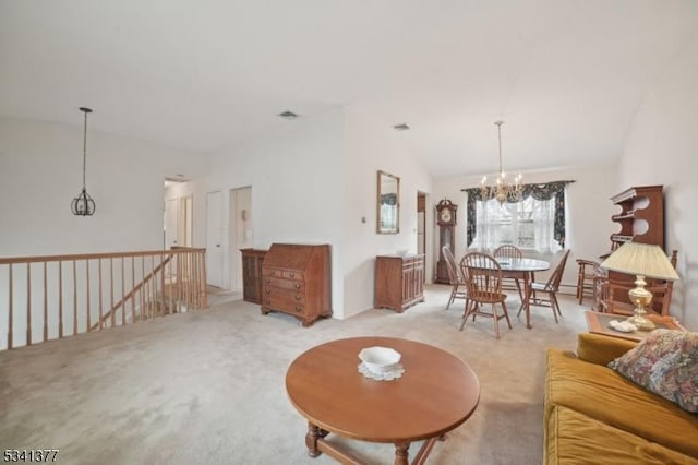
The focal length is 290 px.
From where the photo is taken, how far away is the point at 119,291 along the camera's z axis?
15.5 ft

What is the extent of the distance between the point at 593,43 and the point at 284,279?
12.9 ft

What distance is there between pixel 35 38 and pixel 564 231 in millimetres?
7390

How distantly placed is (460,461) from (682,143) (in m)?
3.44

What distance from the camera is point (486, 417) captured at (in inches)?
70.4

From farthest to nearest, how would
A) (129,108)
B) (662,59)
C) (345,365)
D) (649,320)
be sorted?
(129,108) > (662,59) > (649,320) > (345,365)

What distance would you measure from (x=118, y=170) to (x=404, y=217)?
4904mm

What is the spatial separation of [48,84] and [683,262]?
6.64 metres

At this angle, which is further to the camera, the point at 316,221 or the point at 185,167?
the point at 185,167

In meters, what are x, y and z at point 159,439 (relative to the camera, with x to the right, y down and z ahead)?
(-1.05, 1.14, 1.58)

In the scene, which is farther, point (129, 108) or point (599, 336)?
point (129, 108)

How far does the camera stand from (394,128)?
452 centimetres

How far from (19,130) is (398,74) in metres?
5.16

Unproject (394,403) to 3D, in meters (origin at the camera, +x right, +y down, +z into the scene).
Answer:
(0.19, 0.73, 1.22)

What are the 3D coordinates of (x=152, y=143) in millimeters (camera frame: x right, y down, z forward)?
(-3518, -1589, 5105)

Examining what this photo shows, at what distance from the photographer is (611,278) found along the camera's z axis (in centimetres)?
321

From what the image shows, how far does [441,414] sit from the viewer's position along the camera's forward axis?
115cm

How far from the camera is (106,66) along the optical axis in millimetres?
2805

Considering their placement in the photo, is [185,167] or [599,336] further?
[185,167]

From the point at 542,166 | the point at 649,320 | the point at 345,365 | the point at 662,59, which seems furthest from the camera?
the point at 542,166

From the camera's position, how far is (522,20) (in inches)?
87.7

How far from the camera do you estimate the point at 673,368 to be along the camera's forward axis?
1.29 metres

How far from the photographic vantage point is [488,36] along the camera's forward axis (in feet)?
7.89
